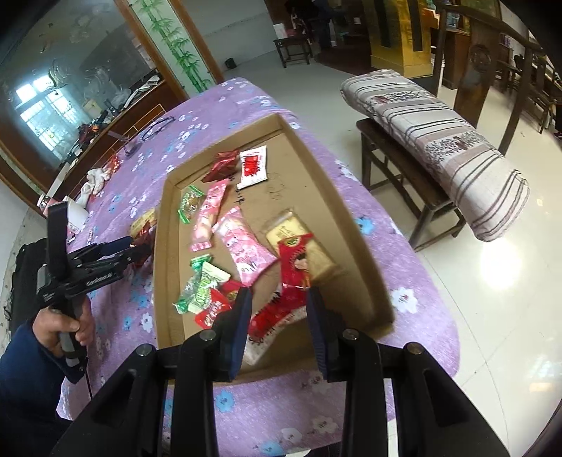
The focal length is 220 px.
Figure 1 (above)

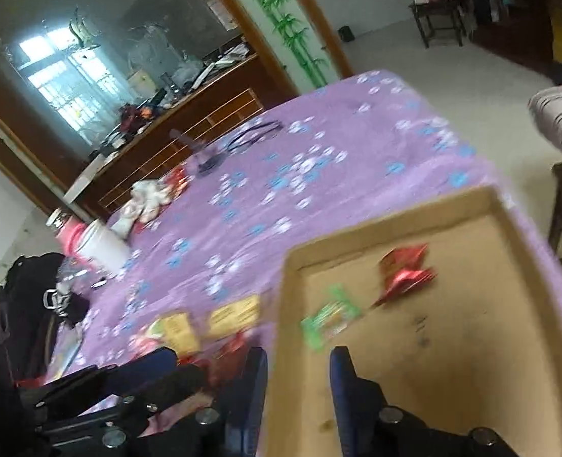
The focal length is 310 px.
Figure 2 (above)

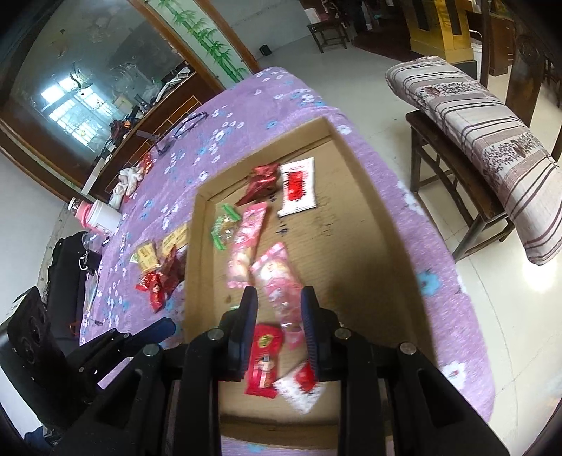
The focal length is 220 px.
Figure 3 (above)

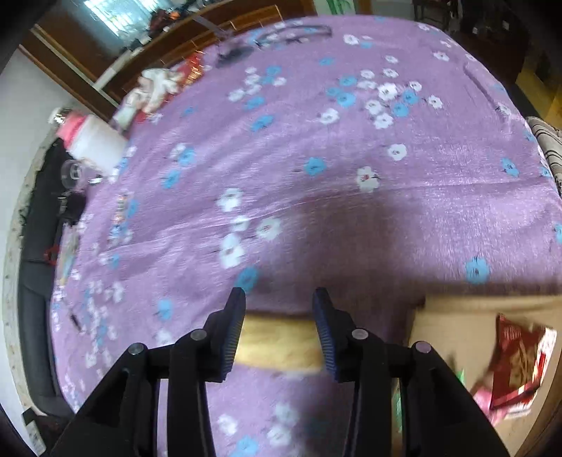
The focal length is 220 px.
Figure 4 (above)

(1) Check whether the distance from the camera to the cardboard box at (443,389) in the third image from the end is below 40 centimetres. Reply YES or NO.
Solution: YES
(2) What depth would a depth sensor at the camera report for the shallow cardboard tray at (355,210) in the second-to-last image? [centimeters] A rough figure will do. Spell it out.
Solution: nineteen centimetres
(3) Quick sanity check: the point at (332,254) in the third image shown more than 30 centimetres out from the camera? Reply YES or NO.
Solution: NO
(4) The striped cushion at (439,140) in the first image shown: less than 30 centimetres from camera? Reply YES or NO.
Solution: NO
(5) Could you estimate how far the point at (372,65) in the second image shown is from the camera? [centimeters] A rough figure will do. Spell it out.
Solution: two hundred sixty-seven centimetres
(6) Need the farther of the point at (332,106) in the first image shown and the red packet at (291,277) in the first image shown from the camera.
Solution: the point at (332,106) in the first image shown
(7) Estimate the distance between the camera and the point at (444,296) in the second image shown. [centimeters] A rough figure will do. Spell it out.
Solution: twenty-one centimetres
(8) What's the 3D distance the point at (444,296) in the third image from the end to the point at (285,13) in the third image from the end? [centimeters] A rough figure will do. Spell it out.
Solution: one hundred thirty-one centimetres
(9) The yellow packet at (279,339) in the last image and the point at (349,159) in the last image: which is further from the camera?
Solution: the point at (349,159) in the last image
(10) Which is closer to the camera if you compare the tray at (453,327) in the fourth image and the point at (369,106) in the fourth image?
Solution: the tray at (453,327) in the fourth image
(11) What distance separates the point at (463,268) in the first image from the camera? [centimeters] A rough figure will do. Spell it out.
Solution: seventy-two centimetres
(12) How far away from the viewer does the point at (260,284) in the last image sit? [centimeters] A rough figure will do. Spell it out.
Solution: fifteen centimetres
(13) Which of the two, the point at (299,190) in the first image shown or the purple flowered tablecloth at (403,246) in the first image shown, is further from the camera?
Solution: the point at (299,190) in the first image shown
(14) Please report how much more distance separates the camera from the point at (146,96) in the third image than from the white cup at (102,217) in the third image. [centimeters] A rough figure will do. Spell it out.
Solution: forty-nine centimetres
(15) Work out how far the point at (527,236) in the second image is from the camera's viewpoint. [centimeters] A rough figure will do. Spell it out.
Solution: twenty-one centimetres
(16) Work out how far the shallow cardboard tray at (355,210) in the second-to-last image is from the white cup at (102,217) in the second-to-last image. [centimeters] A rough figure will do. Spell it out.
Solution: sixty-seven centimetres
